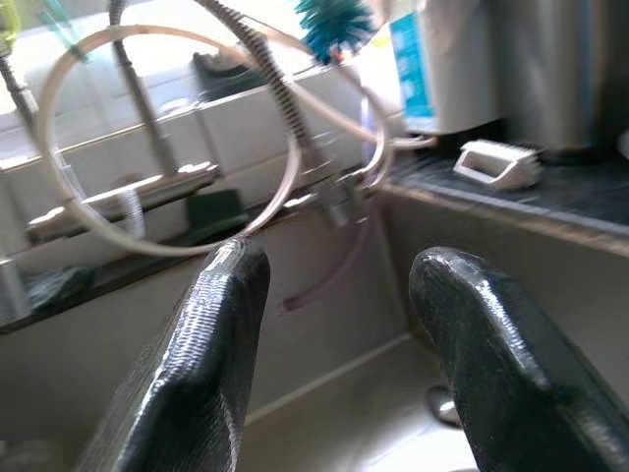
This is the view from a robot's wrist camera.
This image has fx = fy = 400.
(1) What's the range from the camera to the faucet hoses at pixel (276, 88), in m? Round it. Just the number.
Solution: 0.29
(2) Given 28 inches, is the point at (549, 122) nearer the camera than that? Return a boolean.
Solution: true
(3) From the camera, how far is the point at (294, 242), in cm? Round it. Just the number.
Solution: 44
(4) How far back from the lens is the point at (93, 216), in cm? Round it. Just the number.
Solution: 36
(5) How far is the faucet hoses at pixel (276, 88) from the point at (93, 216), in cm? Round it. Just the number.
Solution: 21
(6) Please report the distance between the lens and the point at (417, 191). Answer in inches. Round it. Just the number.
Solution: 15
